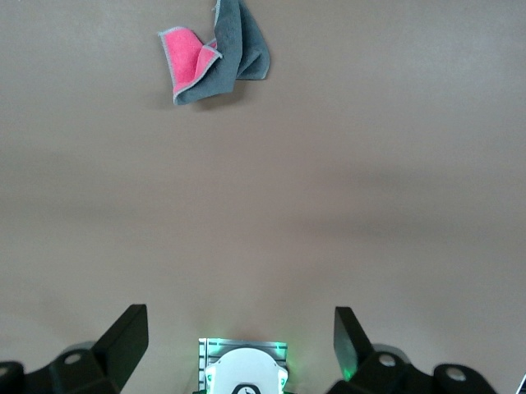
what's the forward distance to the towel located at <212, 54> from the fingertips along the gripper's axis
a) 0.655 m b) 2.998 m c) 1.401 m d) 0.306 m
d
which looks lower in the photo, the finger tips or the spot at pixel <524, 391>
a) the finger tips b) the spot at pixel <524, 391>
b
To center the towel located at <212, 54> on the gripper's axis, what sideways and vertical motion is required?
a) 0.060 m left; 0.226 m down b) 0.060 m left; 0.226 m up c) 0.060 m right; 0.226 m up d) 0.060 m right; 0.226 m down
b
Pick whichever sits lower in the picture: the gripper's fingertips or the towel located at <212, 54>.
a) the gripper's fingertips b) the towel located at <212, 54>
a
